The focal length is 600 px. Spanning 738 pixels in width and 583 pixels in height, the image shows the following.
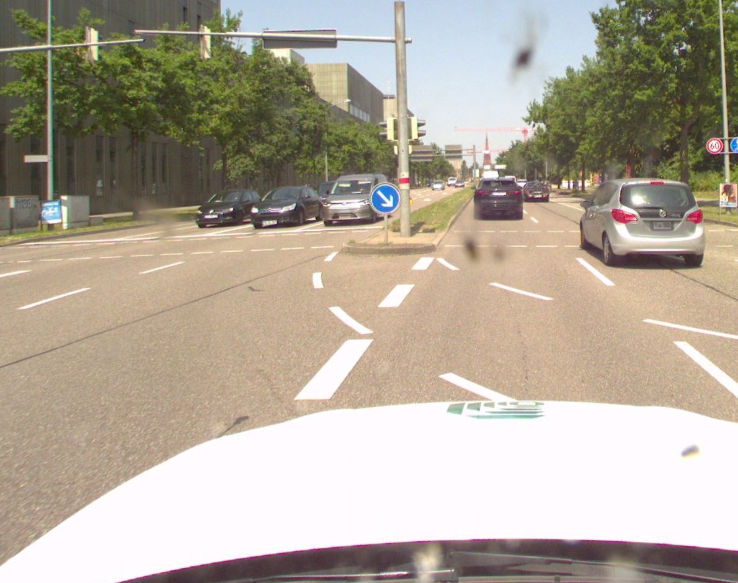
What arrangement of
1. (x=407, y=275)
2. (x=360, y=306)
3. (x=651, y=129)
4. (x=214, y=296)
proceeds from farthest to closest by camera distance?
(x=651, y=129) > (x=407, y=275) > (x=214, y=296) > (x=360, y=306)

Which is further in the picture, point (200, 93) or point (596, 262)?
point (200, 93)

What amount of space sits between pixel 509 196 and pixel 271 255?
11.2 meters

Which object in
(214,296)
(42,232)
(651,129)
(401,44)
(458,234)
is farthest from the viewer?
(651,129)

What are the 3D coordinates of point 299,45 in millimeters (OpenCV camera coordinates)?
(-1830, -6517, 15933)

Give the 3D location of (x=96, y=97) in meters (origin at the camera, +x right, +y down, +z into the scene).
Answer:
(-11.08, -8.12, 26.73)

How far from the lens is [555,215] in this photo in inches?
953

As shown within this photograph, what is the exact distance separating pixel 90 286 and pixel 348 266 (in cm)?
395

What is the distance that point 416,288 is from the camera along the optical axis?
8.55 meters

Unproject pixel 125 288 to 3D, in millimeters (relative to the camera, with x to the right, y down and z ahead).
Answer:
(-3539, -144, 10147)

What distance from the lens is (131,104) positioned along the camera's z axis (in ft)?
101

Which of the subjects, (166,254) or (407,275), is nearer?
(407,275)

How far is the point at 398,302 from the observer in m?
7.62

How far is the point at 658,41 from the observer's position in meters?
22.6

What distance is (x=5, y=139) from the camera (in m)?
32.5

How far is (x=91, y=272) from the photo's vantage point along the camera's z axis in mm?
12683

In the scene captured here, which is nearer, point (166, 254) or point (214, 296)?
point (214, 296)

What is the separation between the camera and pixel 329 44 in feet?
51.8

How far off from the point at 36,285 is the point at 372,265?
541 cm

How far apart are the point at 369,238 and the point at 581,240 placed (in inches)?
213

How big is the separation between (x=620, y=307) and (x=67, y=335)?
595 cm

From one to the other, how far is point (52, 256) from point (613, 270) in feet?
45.1

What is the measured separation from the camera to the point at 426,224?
18.5 meters
